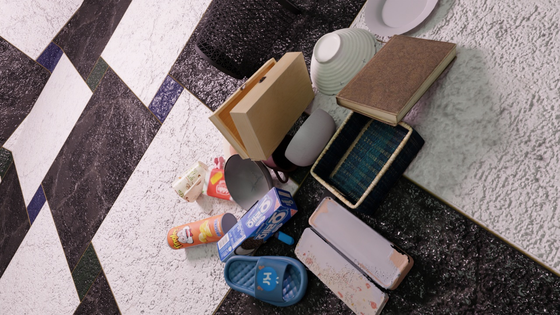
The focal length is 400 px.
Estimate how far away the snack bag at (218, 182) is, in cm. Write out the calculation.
Endpoints: (217, 168), (217, 198)
Real span ≈ 7.8 cm
Span in pixels = 198 − 168 = 30 px
Depth = focal length × real span ÷ span in pixels = 400 × 7.8 ÷ 30 = 104.0 cm
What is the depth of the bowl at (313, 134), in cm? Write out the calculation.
Endpoints: (328, 113), (293, 163)
Real span ≈ 13.3 cm
Span in pixels = √((328 − 293)² + (163 − 113)²) = 61 px
Depth = focal length × real span ÷ span in pixels = 400 × 13.3 ÷ 61 = 87.2 cm
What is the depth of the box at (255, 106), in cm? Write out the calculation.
Endpoints: (221, 133), (303, 55)
Real span ≈ 25.7 cm
Span in pixels = √((303 − 221)² + (133 − 55)²) = 113 px
Depth = focal length × real span ÷ span in pixels = 400 × 25.7 ÷ 113 = 91.0 cm
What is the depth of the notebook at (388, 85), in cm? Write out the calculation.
Endpoints: (336, 102), (455, 45)
Real span ≈ 26.4 cm
Span in pixels = √((455 − 336)² + (102 − 45)²) = 132 px
Depth = focal length × real span ÷ span in pixels = 400 × 26.4 ÷ 132 = 80.0 cm
